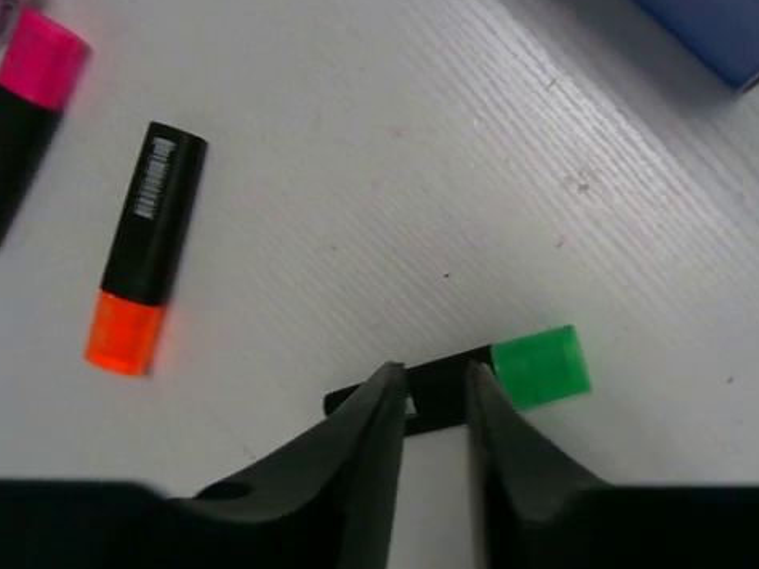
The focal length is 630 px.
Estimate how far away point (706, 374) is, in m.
0.237
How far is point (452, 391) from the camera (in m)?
0.239
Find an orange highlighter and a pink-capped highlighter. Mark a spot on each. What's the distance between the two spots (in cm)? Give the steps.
Orange highlighter: at (143, 265), depth ≈ 25.5 cm
Pink-capped highlighter: at (32, 88), depth ≈ 25.5 cm
Difference in the image plane ≈ 8.6 cm
Depth difference = 25.5 - 25.5 = 0.0 cm
Distance = √(difference in the image plane² + depth difference²) = √(8.6² + 0.0²) = 8.6 cm
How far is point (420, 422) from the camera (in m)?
0.245
